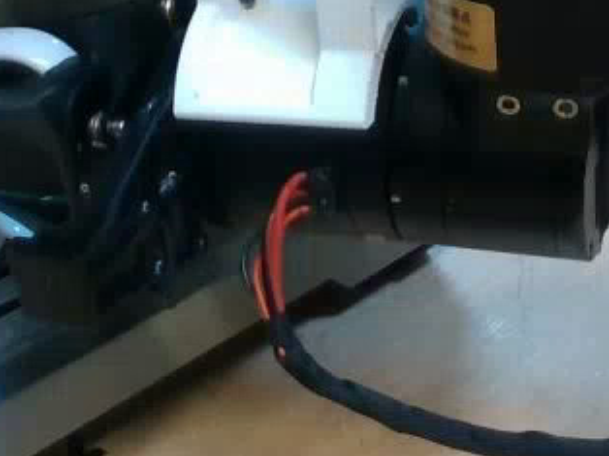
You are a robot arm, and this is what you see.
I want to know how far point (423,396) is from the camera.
435 millimeters
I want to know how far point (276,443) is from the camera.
412 millimeters
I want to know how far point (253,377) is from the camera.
435 millimeters
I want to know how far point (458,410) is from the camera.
431 millimeters
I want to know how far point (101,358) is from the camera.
373 millimeters
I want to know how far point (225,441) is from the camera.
411 millimeters
